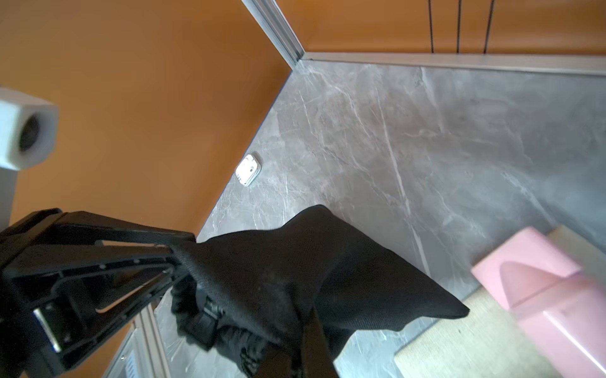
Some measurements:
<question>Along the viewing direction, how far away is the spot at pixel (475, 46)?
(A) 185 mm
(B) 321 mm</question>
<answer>B</answer>
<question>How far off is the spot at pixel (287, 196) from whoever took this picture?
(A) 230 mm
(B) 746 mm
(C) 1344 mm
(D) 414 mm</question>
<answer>D</answer>
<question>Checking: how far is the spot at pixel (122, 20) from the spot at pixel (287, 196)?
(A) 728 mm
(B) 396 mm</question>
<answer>B</answer>
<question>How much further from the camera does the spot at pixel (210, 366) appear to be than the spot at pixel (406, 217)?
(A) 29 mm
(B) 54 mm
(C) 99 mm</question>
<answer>C</answer>
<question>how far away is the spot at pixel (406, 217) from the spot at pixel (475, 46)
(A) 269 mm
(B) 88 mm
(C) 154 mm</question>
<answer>A</answer>
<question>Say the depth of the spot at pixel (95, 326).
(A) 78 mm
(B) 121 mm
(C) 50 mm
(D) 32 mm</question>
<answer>B</answer>
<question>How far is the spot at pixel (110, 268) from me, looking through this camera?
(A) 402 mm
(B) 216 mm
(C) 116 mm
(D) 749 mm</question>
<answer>C</answer>
